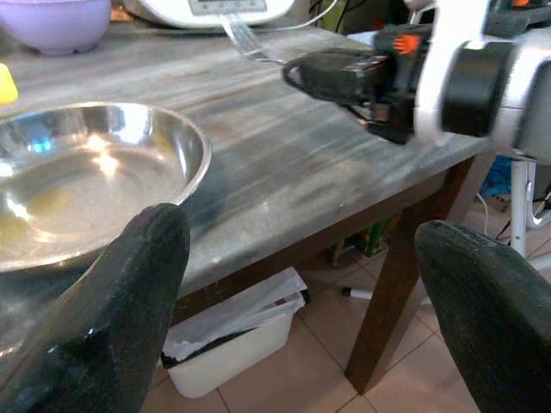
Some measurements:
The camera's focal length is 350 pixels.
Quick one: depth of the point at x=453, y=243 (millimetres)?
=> About 84 millimetres
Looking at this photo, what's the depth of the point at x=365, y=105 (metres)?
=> About 0.201 metres
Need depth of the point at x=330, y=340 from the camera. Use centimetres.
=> About 91.9 centimetres
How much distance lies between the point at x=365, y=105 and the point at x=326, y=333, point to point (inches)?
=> About 33.0 inches
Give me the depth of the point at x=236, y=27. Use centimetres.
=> About 52.5 centimetres
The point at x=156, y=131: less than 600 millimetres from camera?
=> Yes
